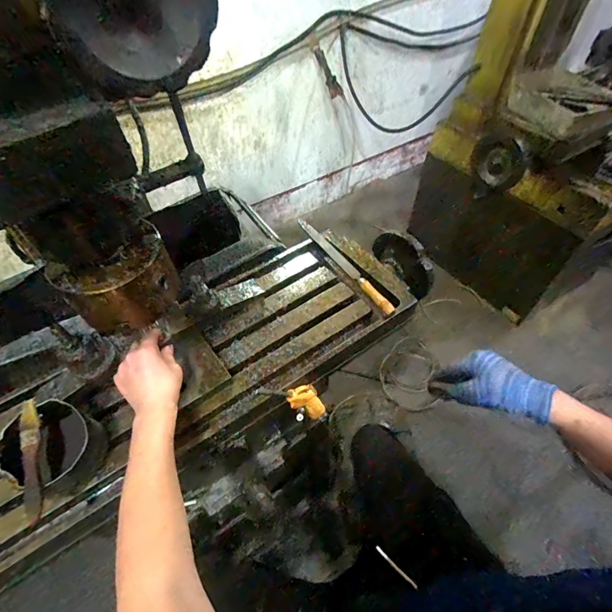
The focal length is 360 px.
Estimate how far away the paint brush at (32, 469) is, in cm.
42.4
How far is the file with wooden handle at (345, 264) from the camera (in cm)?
66.5
